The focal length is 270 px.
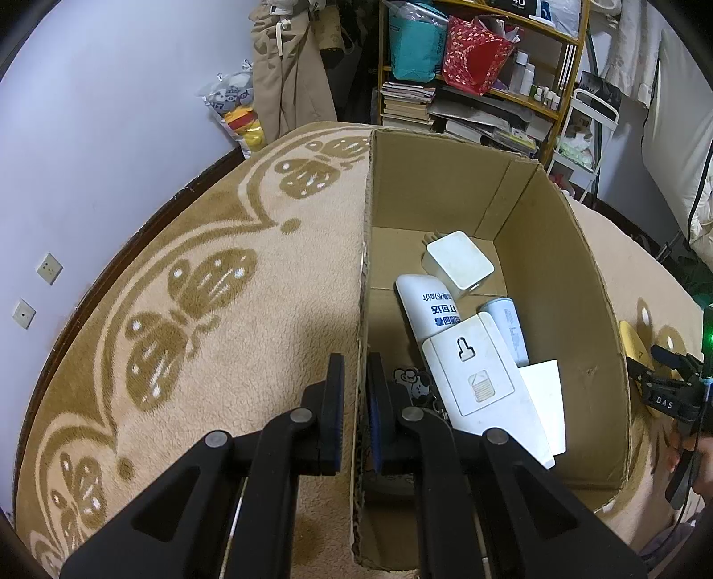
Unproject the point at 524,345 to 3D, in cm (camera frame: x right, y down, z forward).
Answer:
(12.5, 3.9, 17.0)

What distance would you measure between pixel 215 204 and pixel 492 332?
0.348 m

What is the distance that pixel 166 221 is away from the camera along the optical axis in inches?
35.18

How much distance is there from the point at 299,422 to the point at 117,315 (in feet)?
0.981

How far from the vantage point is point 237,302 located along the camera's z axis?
0.236m

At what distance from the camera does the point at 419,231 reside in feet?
0.839

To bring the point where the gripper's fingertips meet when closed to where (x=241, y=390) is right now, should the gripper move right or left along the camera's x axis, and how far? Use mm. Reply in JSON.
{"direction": "left", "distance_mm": 85}

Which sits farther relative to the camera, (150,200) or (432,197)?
(150,200)

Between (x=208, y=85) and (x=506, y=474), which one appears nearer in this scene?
(x=506, y=474)

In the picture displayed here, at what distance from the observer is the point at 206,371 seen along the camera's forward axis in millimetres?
199

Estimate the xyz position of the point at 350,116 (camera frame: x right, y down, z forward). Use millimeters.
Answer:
(-10, -733, 984)

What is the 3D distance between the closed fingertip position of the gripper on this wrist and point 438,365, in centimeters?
5.4

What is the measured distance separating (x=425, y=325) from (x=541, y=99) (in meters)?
1.044

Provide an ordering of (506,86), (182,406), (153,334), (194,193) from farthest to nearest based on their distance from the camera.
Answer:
(194,193), (506,86), (153,334), (182,406)

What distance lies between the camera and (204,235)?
0.289 meters

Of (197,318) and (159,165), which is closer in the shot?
(197,318)

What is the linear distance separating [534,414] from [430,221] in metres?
0.187

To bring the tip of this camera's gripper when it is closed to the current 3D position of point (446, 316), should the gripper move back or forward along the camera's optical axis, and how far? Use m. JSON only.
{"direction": "forward", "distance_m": 0.051}

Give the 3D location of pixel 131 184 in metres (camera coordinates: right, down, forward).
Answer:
(-0.795, -0.385, 0.691)

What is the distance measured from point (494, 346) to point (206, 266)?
0.895 feet

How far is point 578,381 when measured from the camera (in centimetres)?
12.1

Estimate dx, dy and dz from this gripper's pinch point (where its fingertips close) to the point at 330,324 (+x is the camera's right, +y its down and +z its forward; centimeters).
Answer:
(-1.8, -0.8, 9.0)

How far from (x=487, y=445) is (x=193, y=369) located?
224 millimetres

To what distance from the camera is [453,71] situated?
60.5 centimetres

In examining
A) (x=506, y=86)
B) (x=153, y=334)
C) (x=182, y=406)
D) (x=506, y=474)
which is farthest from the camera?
(x=506, y=86)

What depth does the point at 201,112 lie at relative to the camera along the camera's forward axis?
78.0 cm

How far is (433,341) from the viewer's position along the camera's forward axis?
0.517ft
